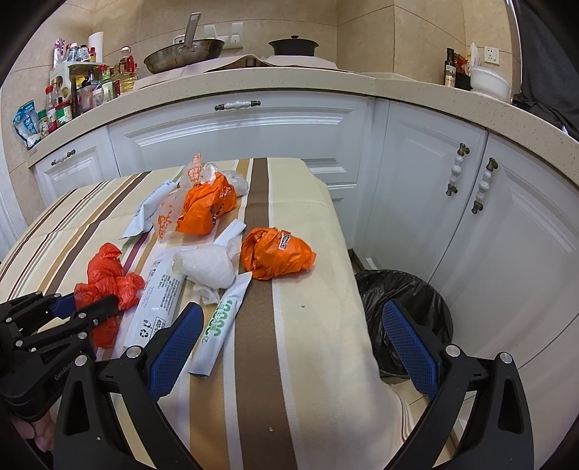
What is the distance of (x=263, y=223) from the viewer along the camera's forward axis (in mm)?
263

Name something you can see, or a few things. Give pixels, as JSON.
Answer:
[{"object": "black-lined trash bin", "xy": [402, 300]}]

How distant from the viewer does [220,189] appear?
23.3 centimetres

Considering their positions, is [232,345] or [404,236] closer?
[232,345]

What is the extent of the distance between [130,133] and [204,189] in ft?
1.662

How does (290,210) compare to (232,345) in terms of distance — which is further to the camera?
(290,210)

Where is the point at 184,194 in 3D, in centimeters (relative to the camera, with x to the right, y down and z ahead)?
(-12.8, -5.8, 23.7)

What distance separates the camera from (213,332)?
0.457ft

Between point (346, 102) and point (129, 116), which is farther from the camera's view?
point (346, 102)

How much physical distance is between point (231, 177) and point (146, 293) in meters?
0.208

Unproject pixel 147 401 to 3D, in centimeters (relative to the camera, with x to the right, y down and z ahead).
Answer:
(-4.3, 4.8, 4.3)

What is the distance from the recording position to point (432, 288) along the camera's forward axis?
0.468m

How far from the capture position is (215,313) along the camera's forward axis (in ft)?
0.502

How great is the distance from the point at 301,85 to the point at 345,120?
186 mm

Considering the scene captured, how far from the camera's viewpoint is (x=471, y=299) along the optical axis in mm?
370

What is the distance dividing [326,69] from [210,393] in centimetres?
70.1

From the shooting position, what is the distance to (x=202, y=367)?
0.389ft

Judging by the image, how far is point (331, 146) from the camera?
654mm
